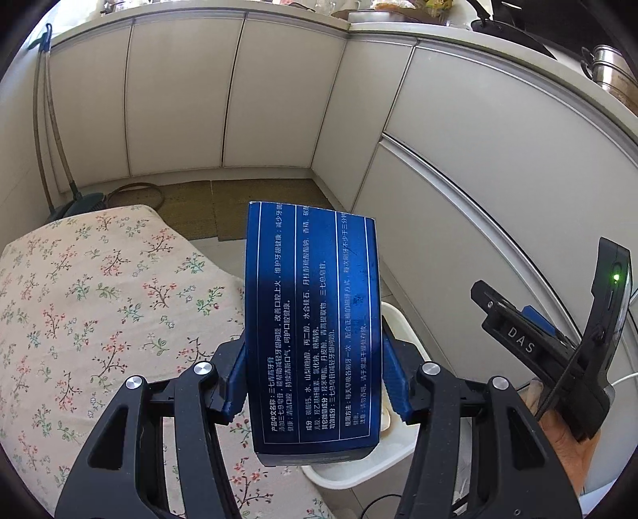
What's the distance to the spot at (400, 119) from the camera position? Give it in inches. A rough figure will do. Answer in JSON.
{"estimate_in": 22}
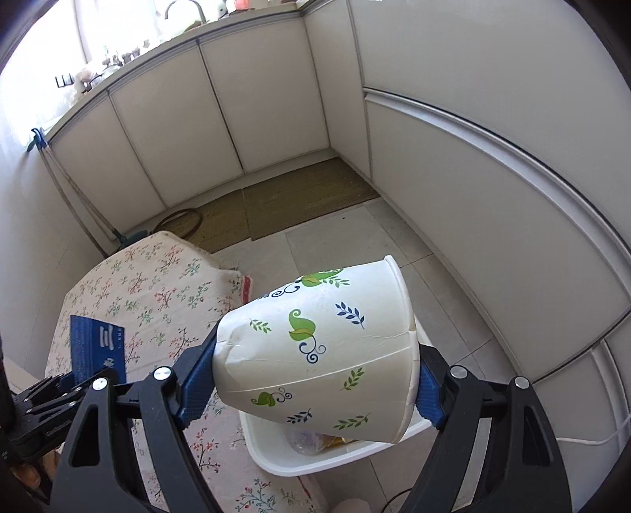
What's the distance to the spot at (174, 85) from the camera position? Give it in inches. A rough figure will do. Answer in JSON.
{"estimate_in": 24}
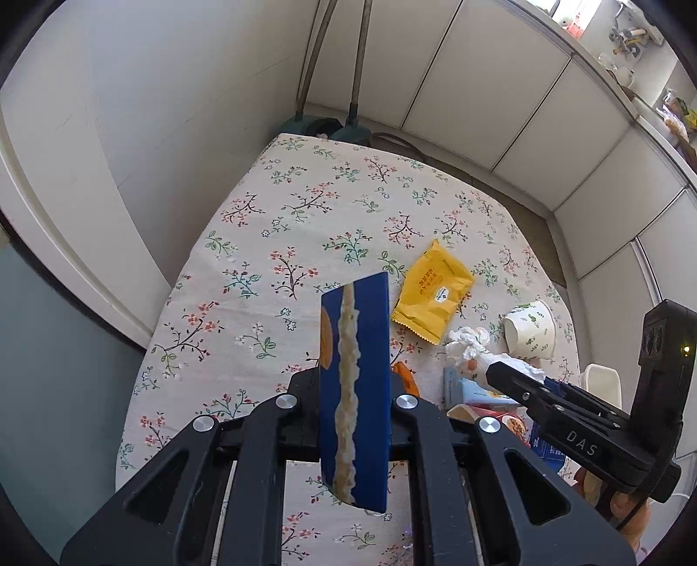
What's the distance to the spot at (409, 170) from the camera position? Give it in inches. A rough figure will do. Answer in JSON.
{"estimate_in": 15}
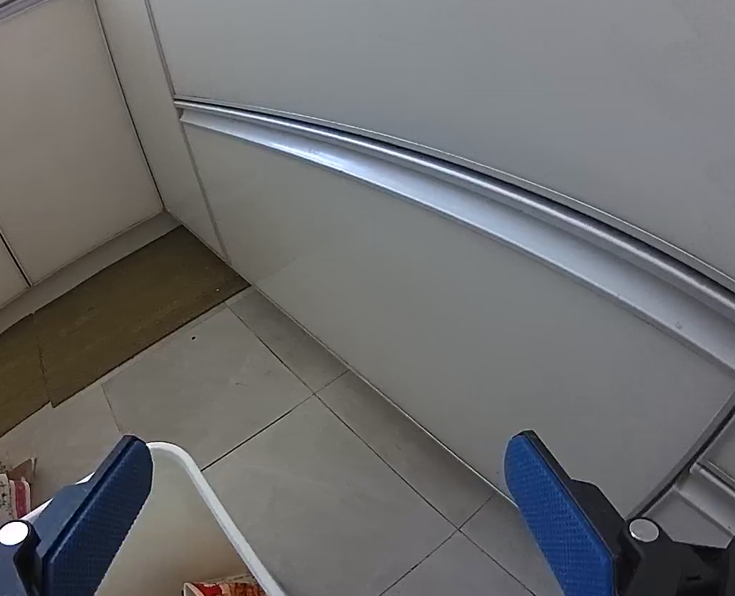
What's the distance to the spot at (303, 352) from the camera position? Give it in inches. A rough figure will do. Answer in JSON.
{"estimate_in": 28}
